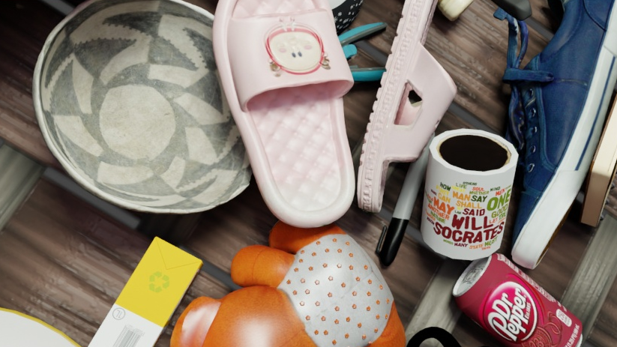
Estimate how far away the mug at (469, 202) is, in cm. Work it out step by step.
Opposite edges: (469, 128), (469, 260)
True size ≈ 11.8 cm
Size in the image = 260 − 128 = 132 px
Focal length ≈ 690 px
Distance = focal length × true size / size in the image = 690 × 11.8 / 132 = 61.7 cm
